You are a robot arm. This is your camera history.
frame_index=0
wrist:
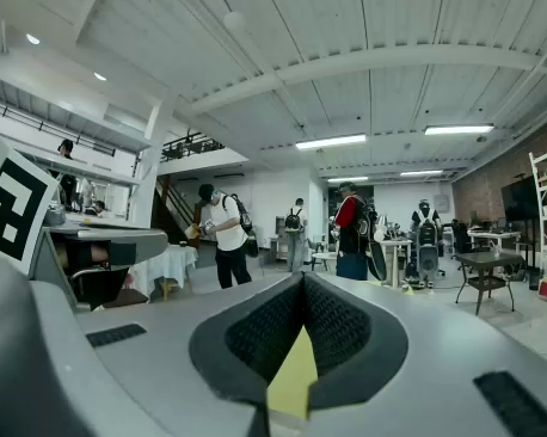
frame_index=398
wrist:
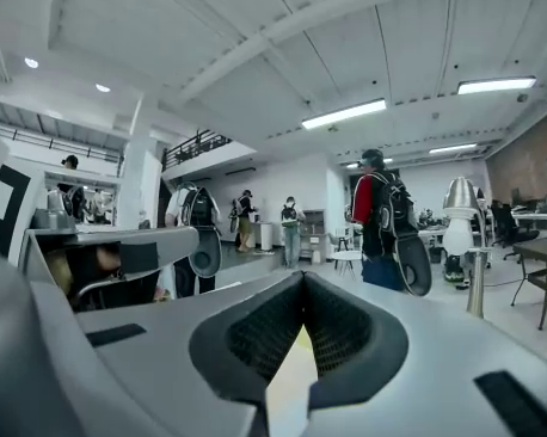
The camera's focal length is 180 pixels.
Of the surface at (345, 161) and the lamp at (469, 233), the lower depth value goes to the lamp at (469, 233).
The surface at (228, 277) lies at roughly 10.0 feet from the camera.
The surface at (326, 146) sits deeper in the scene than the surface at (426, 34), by 10.5 feet.
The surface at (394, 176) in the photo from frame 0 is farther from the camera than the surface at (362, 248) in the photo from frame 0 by 8.6 feet.
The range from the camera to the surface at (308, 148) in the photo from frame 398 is 13.8 feet.
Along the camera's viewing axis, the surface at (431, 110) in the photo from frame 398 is 6.6 feet out.
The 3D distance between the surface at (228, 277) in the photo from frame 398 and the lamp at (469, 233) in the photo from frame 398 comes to 10.5 feet.
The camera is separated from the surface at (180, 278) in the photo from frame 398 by 5.3 feet.
